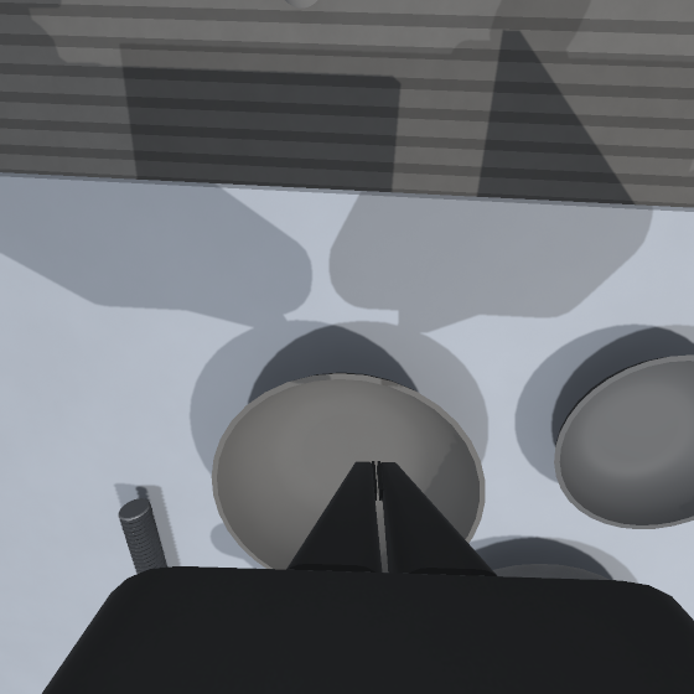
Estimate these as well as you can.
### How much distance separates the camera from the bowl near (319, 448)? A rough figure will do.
Roughly 25 cm

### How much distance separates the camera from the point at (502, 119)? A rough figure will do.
Roughly 74 cm

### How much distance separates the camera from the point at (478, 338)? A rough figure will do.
Roughly 22 cm

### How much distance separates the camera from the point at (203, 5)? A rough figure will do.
Roughly 71 cm

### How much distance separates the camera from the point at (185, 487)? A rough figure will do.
Roughly 27 cm

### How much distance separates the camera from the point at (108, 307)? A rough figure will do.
Roughly 23 cm

